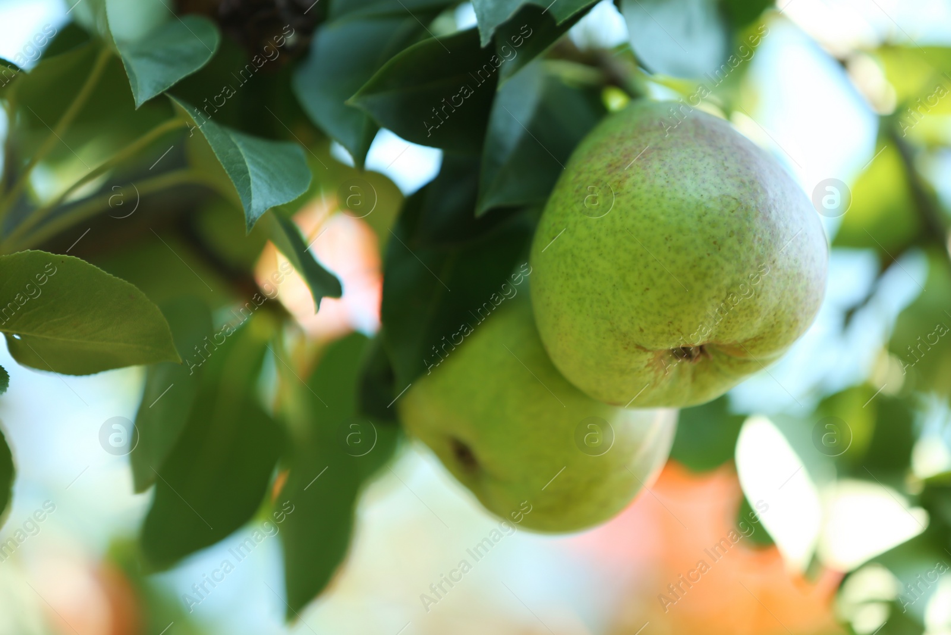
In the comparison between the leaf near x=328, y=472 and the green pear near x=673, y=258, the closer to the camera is the green pear.
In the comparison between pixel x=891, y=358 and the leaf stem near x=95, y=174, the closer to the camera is the leaf stem near x=95, y=174.
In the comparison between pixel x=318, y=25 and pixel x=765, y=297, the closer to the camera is pixel x=765, y=297.
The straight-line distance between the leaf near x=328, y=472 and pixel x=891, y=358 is 0.19 m.
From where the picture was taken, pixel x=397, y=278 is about 0.26 m away.
